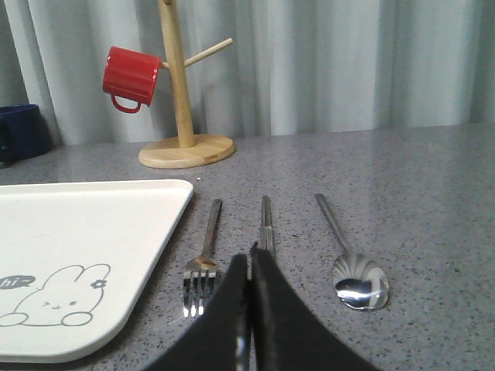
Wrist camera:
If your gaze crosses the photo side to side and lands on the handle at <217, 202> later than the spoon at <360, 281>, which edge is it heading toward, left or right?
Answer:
left
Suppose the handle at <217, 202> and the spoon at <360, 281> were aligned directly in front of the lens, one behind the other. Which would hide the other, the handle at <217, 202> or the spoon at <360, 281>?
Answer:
the spoon
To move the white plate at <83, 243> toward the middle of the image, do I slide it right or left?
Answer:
right
